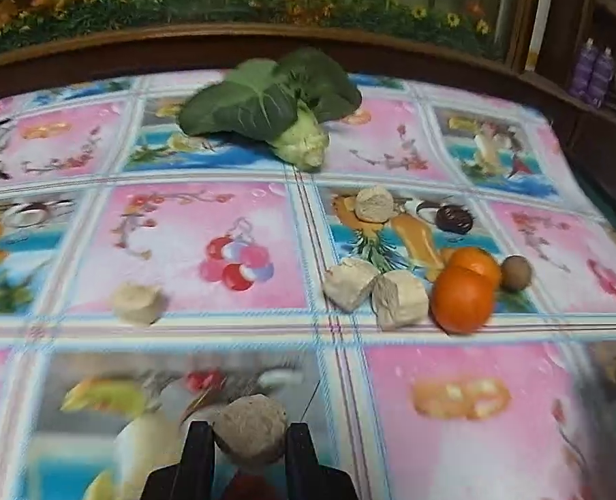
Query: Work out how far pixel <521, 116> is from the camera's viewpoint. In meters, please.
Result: 0.434 m
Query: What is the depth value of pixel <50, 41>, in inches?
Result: 34.9 in
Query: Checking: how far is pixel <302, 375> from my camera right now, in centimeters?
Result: 16.7 cm
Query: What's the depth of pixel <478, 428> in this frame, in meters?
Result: 0.156 m
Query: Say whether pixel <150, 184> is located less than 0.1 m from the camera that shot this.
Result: No
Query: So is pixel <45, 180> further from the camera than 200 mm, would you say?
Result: Yes
